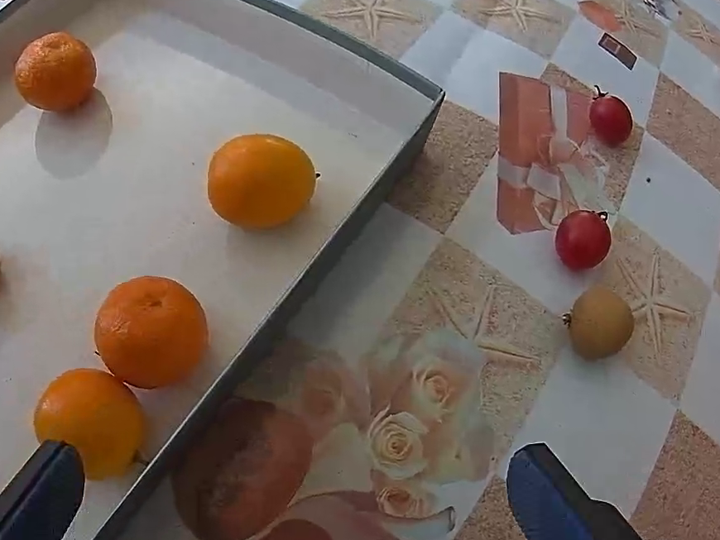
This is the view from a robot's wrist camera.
Gust hitting the orange seen at column 151, row 332 on its centre-facing side: would it move left or right in the photo?
left
Say the orange seen at column 151, row 332 is blown rightward. Does it drift toward the edge or the middle of the image?
the middle
